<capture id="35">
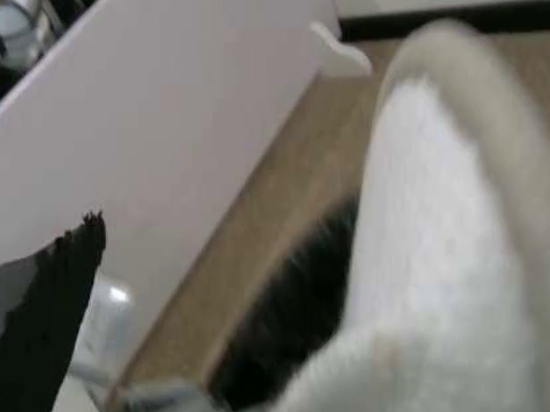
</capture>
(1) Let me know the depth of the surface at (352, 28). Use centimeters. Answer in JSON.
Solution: {"result_cm": 114.8}
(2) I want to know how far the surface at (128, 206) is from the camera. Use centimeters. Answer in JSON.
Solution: {"result_cm": 76.2}
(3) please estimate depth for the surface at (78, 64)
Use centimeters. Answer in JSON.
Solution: {"result_cm": 68.4}
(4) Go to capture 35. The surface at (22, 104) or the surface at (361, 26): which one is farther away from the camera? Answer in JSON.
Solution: {"result": "surface at (361, 26)"}
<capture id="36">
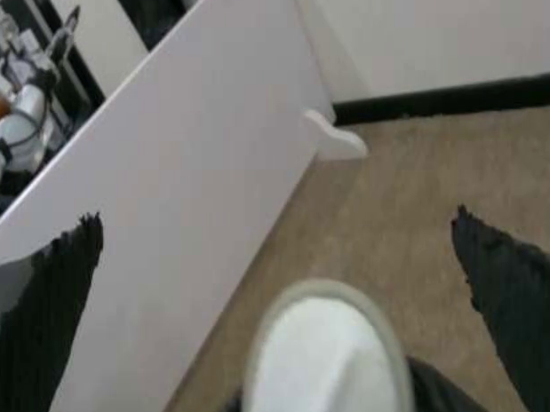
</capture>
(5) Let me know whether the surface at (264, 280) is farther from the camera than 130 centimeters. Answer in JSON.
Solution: {"result": false}
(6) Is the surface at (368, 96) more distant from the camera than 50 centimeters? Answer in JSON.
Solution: {"result": true}
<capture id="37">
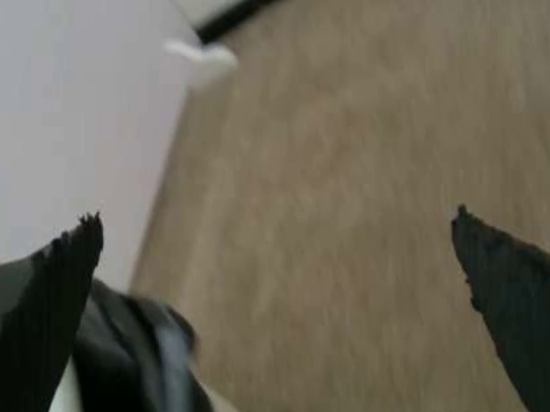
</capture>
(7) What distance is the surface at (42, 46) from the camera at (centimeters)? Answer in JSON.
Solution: {"result_cm": 76.4}
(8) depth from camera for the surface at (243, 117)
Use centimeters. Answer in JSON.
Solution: {"result_cm": 86.3}
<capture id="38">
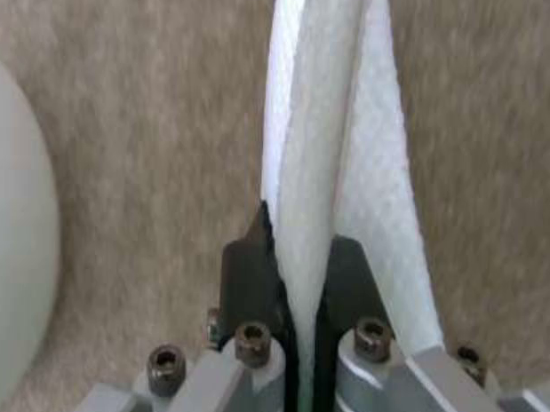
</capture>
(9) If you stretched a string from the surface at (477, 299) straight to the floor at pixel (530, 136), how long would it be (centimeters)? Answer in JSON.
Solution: {"result_cm": 4.7}
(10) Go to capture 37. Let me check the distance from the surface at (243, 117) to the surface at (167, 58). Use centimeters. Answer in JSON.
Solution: {"result_cm": 26.6}
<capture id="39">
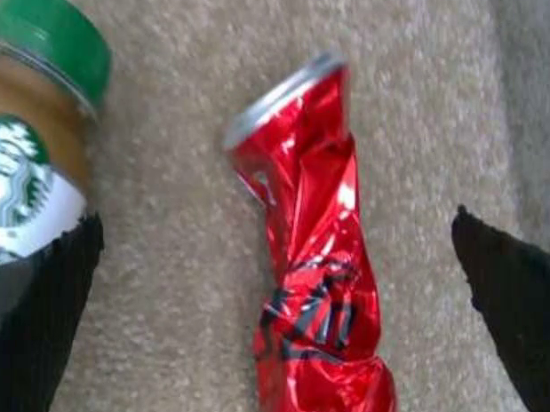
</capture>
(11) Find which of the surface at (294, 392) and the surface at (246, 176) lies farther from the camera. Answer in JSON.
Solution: {"result": "surface at (246, 176)"}
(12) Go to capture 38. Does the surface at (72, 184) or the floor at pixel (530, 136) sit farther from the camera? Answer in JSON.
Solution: {"result": "surface at (72, 184)"}
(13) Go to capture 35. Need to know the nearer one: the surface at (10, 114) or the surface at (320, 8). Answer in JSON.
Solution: {"result": "surface at (10, 114)"}
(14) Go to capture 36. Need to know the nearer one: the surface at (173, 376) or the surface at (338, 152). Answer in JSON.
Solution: {"result": "surface at (173, 376)"}
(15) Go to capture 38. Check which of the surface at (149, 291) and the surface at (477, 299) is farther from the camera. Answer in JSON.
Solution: {"result": "surface at (149, 291)"}
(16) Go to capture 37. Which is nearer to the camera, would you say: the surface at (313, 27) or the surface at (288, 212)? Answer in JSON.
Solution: {"result": "surface at (288, 212)"}
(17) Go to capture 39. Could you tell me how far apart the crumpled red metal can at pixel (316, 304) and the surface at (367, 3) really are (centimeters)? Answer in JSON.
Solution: {"result_cm": 16.2}
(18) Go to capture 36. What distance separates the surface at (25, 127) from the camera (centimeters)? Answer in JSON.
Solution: {"result_cm": 94.7}
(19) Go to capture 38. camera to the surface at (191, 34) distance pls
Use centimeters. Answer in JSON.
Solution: {"result_cm": 25.0}
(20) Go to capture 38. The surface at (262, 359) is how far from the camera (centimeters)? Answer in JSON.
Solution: {"result_cm": 8.8}
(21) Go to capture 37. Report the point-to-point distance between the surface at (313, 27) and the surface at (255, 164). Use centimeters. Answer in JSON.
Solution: {"result_cm": 23.7}
